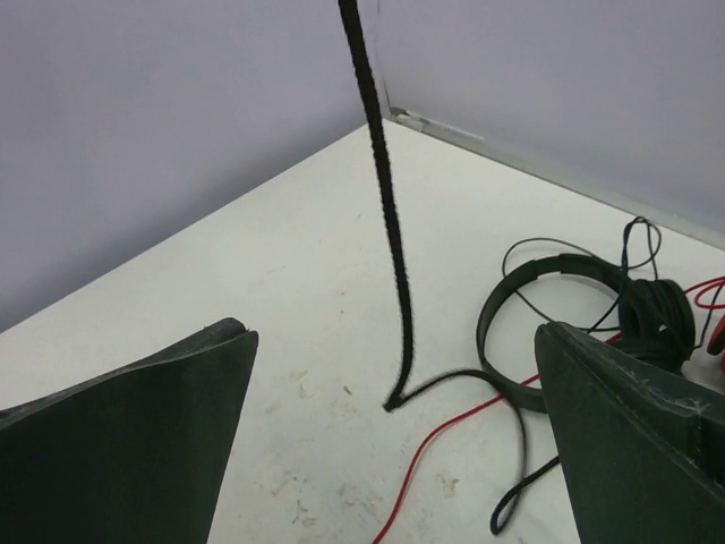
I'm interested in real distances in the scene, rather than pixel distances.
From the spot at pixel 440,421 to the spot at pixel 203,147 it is 513 mm.
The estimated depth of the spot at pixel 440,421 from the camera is 396 mm.
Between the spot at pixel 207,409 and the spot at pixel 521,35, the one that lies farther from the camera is the spot at pixel 521,35.
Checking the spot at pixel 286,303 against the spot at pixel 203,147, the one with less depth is the spot at pixel 286,303.
